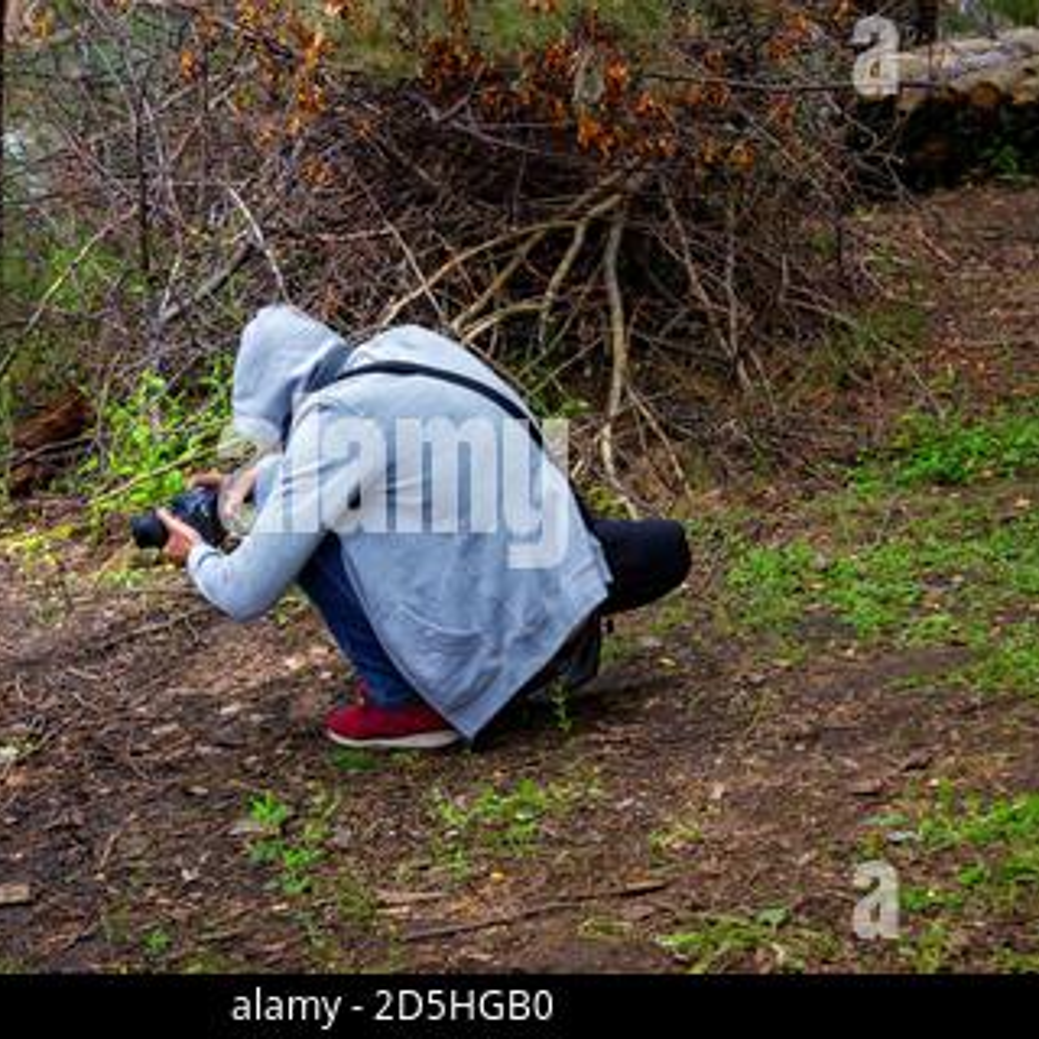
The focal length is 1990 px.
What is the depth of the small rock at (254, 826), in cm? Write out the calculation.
Endpoints: (233, 825), (277, 832)
Actual size ≈ 9.4 cm
Size in the image = sqrt((277 - 233)^2 + (832 - 825)^2) = 45 px
Distance from the camera = focal length * actual size / size in the image = 1990 * 9.4 / 45 = 415.7 cm
